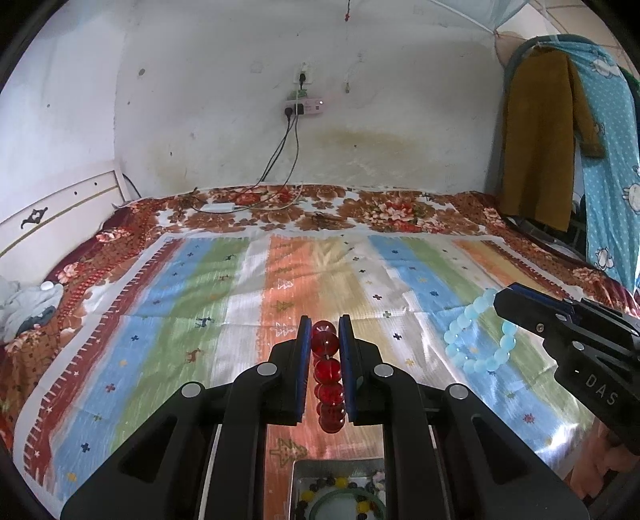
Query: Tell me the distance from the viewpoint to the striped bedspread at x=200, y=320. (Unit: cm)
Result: about 40.0 cm
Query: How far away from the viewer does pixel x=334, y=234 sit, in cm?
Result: about 79.7 cm
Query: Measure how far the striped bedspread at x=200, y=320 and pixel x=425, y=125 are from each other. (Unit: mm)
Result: about 1250 mm
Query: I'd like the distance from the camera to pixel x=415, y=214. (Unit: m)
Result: about 1.007 m
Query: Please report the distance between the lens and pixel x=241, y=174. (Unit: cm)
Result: about 104.4 cm
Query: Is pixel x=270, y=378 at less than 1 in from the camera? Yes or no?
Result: no
